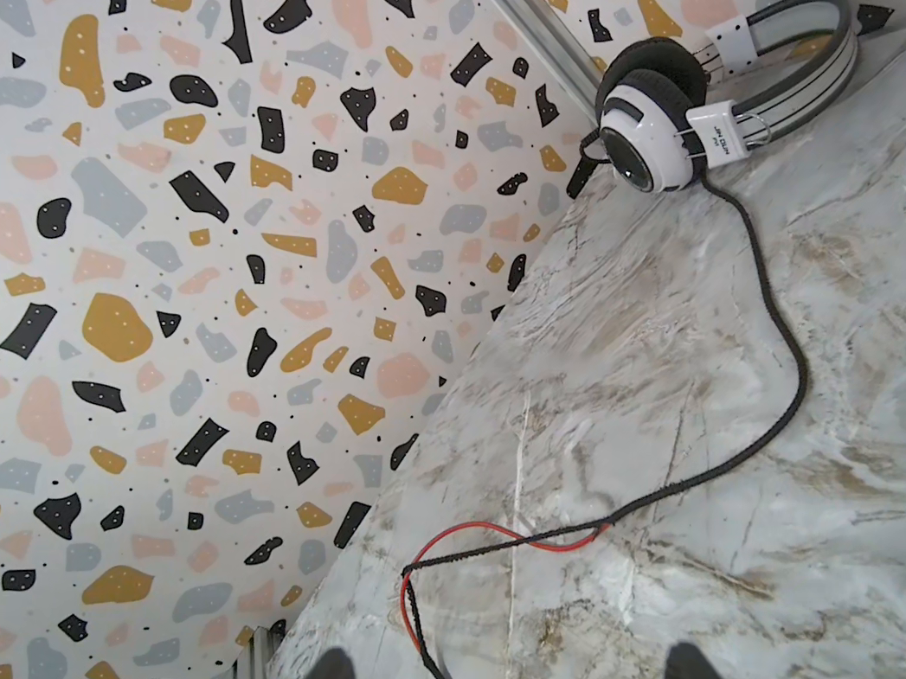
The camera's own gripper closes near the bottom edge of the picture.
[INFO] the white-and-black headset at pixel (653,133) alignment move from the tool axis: 12 cm to the right, then 2 cm up
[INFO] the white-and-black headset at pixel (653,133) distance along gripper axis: 42 cm
